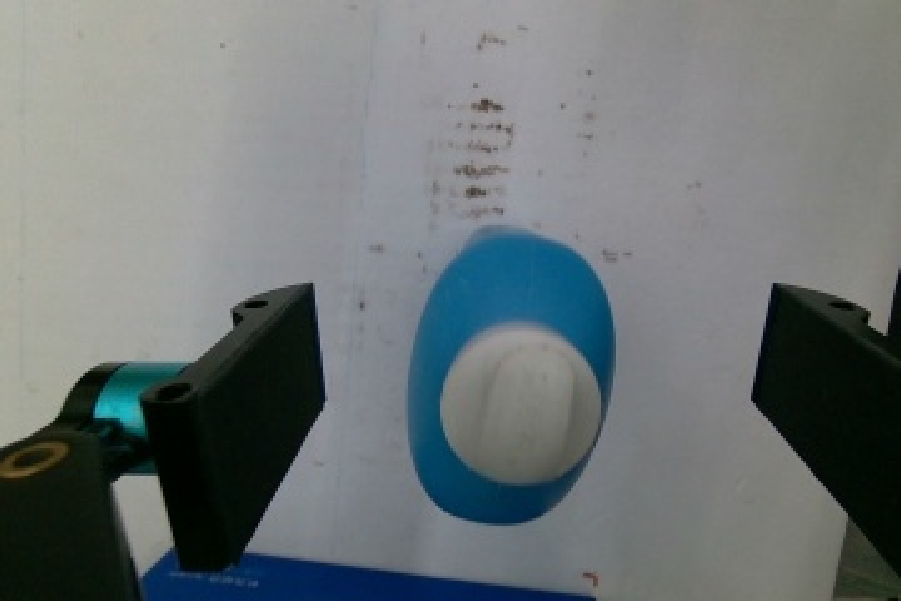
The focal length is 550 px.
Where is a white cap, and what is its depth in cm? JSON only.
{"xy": [521, 394], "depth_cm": 10.1}
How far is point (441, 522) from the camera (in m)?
0.31
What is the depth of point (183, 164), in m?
0.29
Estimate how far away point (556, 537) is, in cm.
31.4
